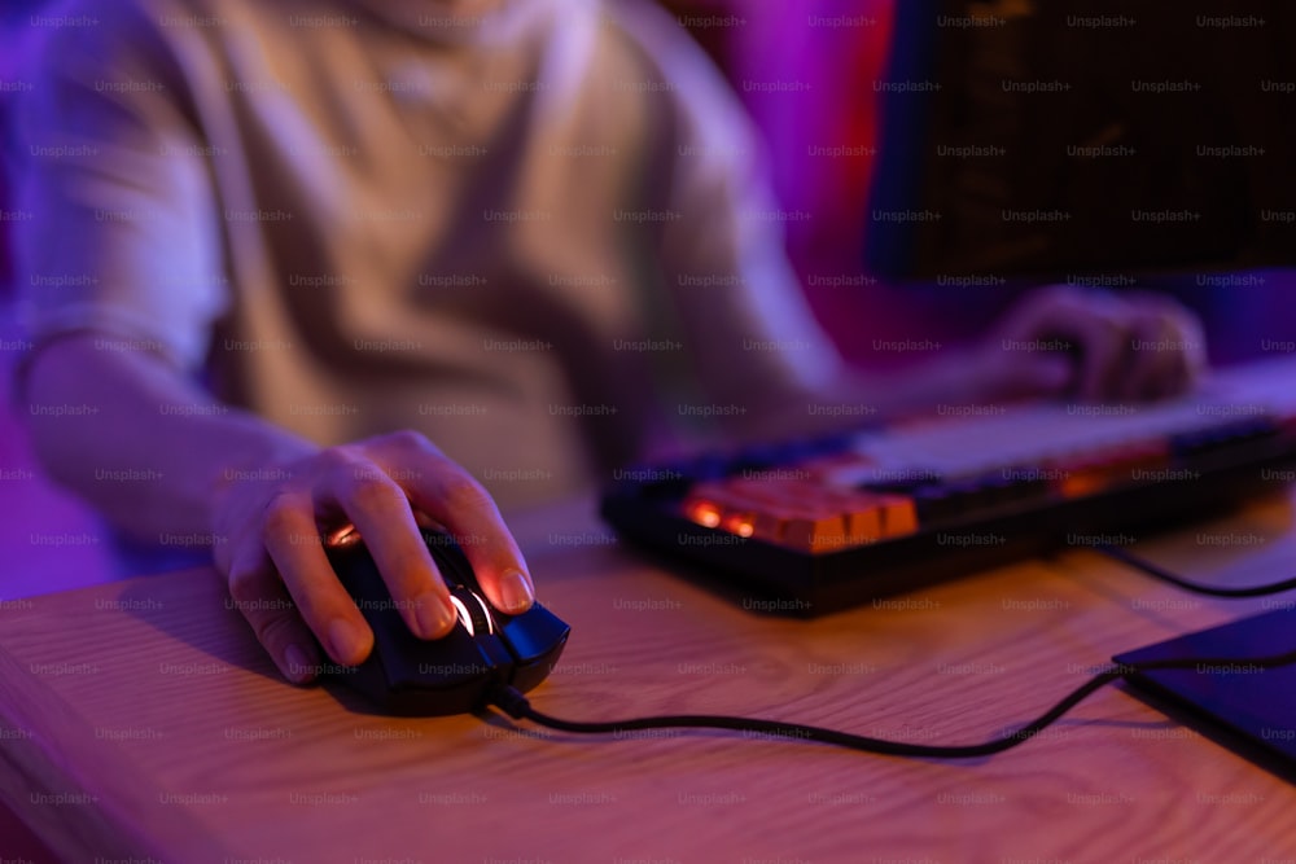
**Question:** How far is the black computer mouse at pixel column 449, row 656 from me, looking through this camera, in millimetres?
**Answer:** 512 millimetres

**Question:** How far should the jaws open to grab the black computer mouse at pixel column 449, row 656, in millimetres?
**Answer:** 62 millimetres

